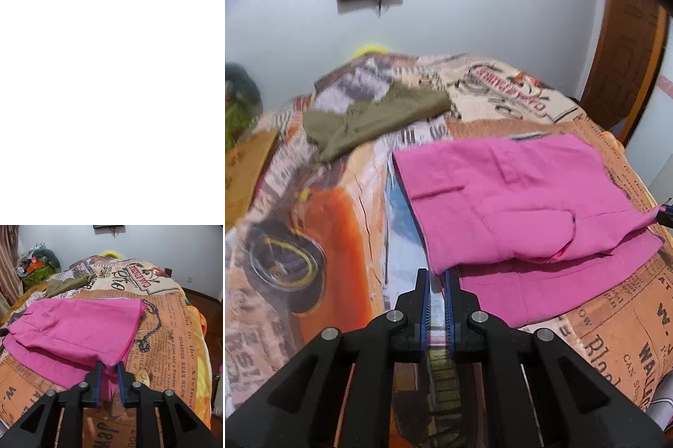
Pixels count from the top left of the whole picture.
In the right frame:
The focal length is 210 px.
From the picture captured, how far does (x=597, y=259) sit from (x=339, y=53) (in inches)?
63.66

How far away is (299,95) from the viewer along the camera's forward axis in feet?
3.312

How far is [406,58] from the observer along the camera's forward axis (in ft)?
1.924

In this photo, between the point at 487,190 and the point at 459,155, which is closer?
the point at 487,190

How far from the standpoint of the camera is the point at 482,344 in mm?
68

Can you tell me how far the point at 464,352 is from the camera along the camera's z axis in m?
0.066

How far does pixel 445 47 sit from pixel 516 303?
5.490 ft

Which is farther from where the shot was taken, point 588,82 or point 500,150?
point 588,82

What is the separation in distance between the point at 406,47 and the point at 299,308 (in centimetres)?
157.8

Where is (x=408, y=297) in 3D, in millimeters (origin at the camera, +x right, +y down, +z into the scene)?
(-19, 35, 94)

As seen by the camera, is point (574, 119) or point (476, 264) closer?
point (476, 264)

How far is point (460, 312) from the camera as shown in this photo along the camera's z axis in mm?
84

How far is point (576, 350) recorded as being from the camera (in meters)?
0.102

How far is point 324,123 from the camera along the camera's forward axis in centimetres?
37.6

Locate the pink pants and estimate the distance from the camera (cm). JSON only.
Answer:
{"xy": [510, 203], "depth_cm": 17.2}

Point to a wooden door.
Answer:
(624, 59)

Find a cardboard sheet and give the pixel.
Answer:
[227, 196]

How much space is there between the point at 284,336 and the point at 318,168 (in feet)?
0.964

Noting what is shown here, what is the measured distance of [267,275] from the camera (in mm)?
183

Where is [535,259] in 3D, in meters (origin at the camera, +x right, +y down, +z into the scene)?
(0.058, 0.024, 0.134)
